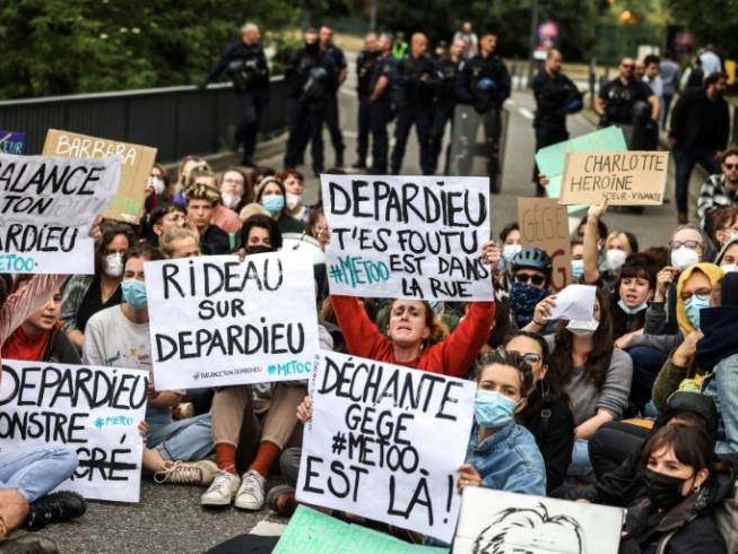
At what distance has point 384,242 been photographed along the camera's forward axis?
7747mm

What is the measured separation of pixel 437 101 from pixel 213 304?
40.0 ft

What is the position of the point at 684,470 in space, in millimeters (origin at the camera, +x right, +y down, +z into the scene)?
(1296, 797, 6140)

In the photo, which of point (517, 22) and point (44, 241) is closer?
point (44, 241)

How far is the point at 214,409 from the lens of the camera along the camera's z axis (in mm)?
8347

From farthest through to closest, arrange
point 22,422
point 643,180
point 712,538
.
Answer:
point 643,180 → point 22,422 → point 712,538

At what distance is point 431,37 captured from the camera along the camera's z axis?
208 feet

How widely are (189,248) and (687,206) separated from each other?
12029 mm

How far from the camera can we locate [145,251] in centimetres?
872

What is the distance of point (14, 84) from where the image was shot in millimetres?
22283

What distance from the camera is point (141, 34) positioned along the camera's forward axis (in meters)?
24.7

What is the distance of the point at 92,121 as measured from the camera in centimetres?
1783

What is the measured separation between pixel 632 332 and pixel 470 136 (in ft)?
35.2

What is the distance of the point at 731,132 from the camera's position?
2616 centimetres

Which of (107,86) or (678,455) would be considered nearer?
(678,455)

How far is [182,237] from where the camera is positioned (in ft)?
29.2

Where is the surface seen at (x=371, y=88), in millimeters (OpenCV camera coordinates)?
(31, -2554, 20251)

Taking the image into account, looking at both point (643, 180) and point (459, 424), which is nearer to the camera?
point (459, 424)

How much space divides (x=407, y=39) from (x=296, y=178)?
169 feet

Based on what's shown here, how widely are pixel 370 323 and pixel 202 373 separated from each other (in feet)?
3.39

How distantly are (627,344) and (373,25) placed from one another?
52.7m

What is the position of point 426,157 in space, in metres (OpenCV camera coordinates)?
(0.78, -1.62, 20.22)

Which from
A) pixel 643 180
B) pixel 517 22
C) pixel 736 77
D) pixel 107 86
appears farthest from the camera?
pixel 517 22
